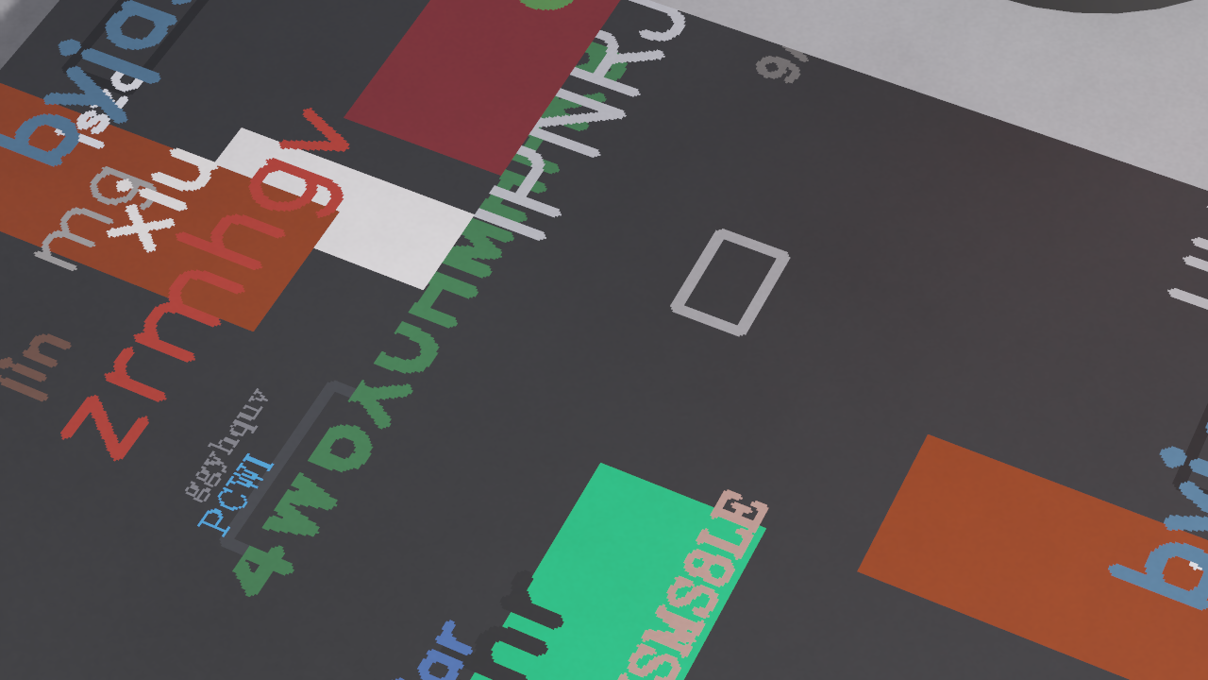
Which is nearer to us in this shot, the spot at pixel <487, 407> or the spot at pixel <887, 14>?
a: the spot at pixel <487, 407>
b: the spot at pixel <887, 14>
a: the spot at pixel <487, 407>
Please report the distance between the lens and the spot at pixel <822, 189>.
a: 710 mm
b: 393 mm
b: 393 mm
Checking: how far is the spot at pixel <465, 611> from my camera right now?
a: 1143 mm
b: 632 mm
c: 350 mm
c: 350 mm
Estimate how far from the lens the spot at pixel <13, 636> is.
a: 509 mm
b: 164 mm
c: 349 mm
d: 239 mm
c: 349 mm
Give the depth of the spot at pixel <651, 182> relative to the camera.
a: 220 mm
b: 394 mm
b: 394 mm
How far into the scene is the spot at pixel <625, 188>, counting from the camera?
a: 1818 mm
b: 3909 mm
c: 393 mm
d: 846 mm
c: 393 mm
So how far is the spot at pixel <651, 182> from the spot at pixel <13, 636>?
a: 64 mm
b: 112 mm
b: 112 mm
